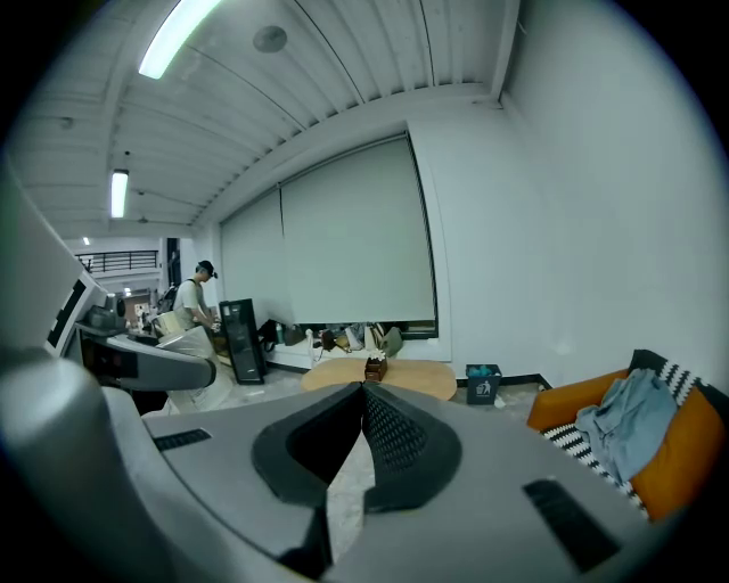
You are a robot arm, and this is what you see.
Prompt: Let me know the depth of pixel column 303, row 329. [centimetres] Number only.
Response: 216

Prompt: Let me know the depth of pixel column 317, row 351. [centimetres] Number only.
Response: 183

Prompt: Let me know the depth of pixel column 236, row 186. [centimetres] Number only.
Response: 200

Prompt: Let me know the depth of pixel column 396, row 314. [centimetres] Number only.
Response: 170

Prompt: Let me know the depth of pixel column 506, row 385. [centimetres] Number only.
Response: 122

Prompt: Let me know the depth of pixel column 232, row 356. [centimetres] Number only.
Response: 168

